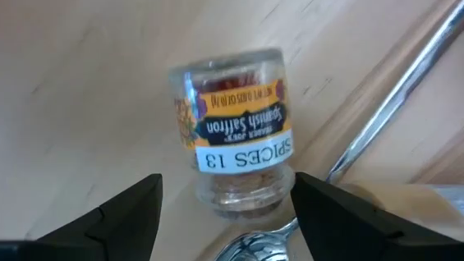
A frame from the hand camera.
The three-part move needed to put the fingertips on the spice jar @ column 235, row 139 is 0.0 centimeters to the right, 2.5 centimeters up and 1.6 centimeters back.
